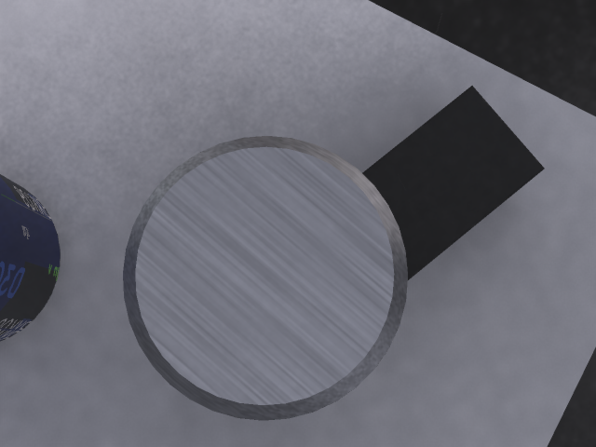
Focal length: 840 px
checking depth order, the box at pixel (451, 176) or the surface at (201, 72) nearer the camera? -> The box at pixel (451, 176).
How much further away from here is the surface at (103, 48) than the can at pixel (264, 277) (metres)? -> 0.125m.
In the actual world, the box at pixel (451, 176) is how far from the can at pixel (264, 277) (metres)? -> 0.102m.
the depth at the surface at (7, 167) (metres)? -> 0.332m.
